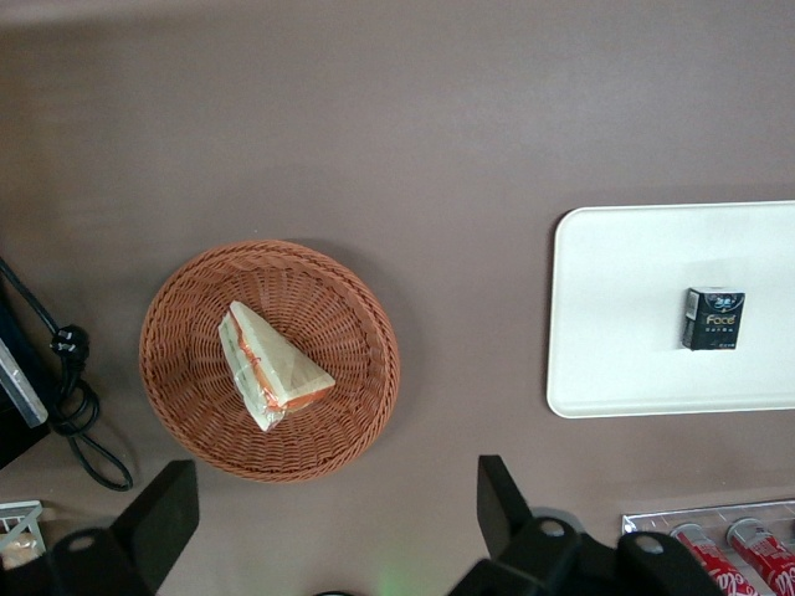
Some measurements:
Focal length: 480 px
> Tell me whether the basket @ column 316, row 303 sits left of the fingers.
yep
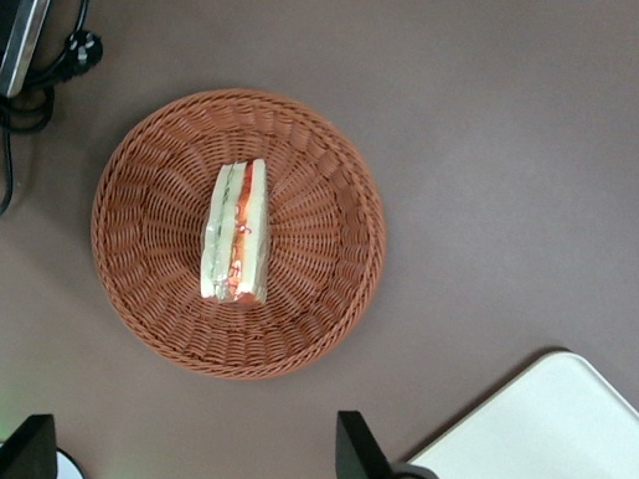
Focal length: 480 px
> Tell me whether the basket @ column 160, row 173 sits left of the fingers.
yep
